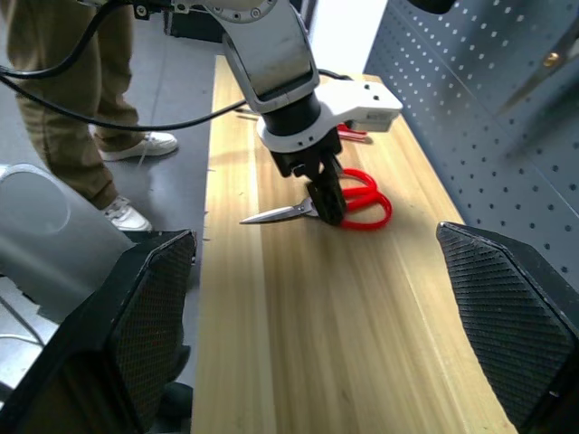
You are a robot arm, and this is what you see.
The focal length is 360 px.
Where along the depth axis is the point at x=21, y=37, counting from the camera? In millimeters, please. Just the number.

742

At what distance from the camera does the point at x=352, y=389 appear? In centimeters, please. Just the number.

26.2

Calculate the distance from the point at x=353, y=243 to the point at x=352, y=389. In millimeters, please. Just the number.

146

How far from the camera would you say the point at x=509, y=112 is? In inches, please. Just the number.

14.7

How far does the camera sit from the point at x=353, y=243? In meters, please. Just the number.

0.367

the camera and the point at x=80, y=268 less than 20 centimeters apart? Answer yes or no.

no

